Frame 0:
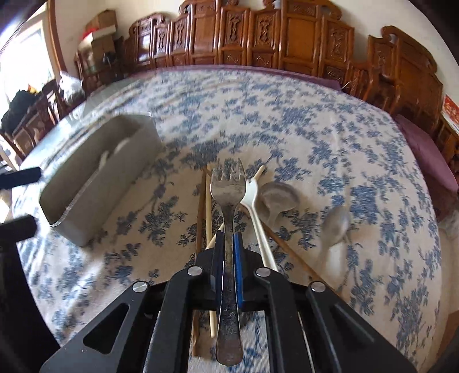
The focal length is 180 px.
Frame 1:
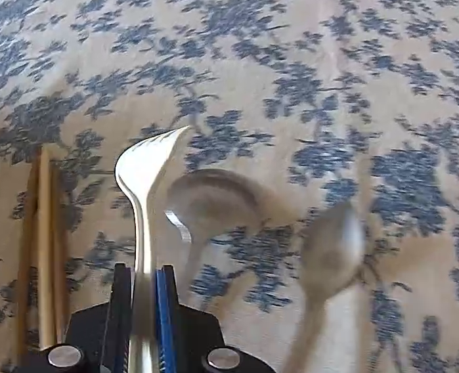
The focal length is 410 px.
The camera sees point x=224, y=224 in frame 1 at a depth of 19.3 centimeters.
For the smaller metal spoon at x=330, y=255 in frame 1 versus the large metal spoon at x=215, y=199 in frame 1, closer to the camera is the smaller metal spoon.
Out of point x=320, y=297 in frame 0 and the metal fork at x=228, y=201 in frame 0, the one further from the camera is the metal fork at x=228, y=201 in frame 0.
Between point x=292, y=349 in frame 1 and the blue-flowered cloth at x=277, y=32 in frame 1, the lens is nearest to point x=292, y=349 in frame 1.
